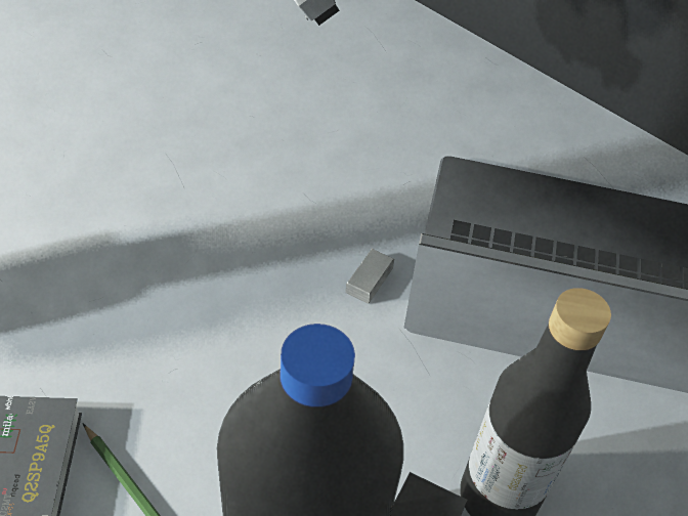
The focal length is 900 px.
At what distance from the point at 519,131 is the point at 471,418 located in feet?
1.129

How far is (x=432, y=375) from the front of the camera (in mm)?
726

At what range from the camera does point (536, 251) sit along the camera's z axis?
80.1 centimetres

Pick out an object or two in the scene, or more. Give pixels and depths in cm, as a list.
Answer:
- block (370,275): 76.8 cm
- laptop (617,242): 81.5 cm
- bottle (536,413): 53.1 cm

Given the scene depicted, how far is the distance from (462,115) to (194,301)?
0.354 m

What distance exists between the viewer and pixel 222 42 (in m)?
0.979

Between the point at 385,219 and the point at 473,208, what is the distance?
0.270 ft

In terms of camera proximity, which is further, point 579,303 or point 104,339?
point 104,339

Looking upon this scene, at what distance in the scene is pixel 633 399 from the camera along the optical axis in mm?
723

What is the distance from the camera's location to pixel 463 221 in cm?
81.8

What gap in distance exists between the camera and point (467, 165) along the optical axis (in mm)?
865

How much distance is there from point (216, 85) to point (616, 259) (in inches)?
17.25

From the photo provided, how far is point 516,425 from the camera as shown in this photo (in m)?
0.542

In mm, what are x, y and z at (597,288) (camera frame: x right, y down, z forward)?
(160, 19, 565)

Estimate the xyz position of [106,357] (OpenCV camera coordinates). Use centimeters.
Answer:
(-18.8, 7.9, 71.8)

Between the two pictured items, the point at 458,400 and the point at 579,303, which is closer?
the point at 579,303

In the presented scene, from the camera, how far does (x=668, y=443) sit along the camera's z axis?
0.699 metres
